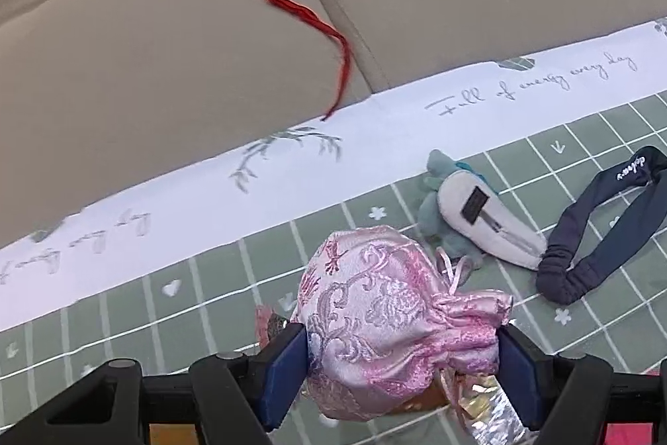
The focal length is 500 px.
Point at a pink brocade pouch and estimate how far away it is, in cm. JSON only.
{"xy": [397, 310], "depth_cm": 14.1}
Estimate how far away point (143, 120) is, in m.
0.51
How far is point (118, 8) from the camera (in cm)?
64.2
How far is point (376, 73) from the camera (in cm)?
55.4
